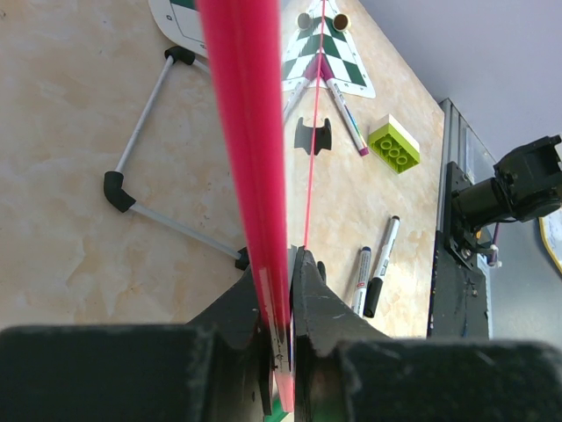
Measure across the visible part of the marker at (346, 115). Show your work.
Actual span ≈ 12.5 cm
Edge pixels: (322, 63), (365, 155)
Span in the image = √((365 − 322)² + (155 − 63)²) = 102 px
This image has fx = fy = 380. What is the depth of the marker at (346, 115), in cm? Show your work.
Depth = focal length × actual span ÷ span in the image = 380 × 12.5 ÷ 102 = 46.6 cm
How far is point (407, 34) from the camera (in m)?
0.722
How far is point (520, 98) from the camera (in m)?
0.734
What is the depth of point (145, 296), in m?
0.218
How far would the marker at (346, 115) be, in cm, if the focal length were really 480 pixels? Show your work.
Depth = focal length × actual span ÷ span in the image = 480 × 12.5 ÷ 102 = 58.8 cm
